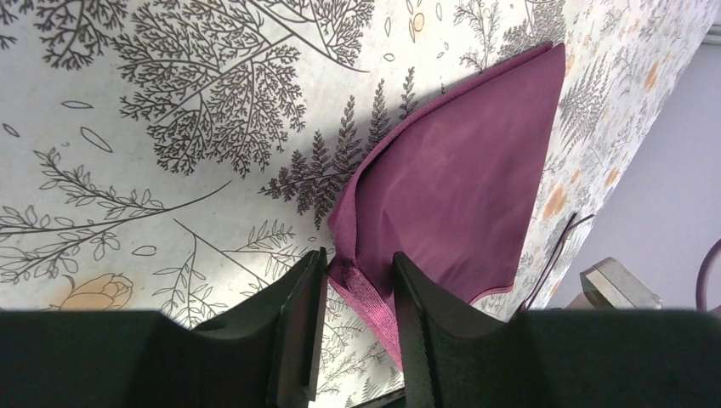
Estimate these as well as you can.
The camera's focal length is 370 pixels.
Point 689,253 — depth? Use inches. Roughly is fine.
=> 27 in
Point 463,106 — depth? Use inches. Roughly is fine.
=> 8 in
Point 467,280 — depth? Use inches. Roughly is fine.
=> 13 in
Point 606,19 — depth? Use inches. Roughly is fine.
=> 12 in
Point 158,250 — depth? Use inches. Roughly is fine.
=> 5 in
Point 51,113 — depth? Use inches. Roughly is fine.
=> 3 in
